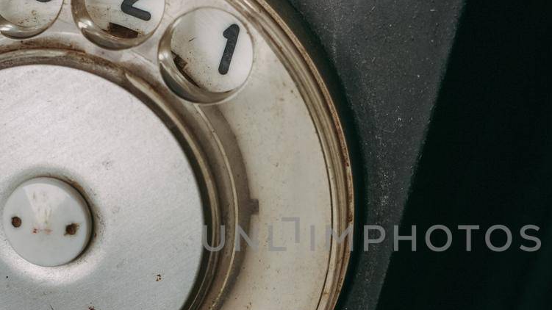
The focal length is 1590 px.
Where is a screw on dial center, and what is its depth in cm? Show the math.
Pixel: (47, 222)
Endpoints: (18, 186), (76, 258)
Apparent span = sqrt((76 - 18)^2 + (258 - 186)^2) = 92 px
Physical span ≈ 1.2 cm
Distance from the camera = focal length * physical span / apparent span = 1590 * 1.2 / 92 = 20.7 cm
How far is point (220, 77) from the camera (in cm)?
22.0
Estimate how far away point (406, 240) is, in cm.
22.2
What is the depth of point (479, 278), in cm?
24.4
